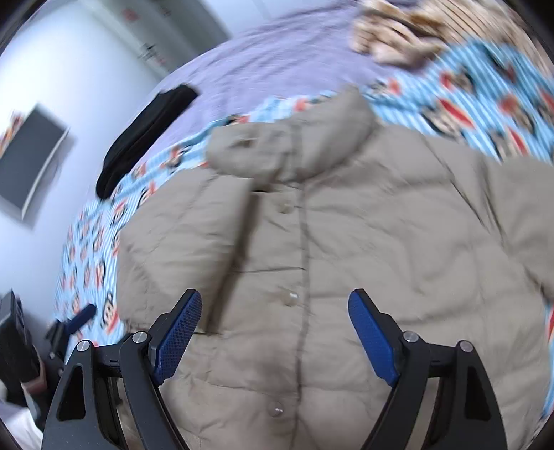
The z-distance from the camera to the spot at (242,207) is 21.7 cm.
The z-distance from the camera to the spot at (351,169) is 21.3 cm.
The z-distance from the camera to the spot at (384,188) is 19.5 cm.
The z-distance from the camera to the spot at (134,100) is 142.5 cm.
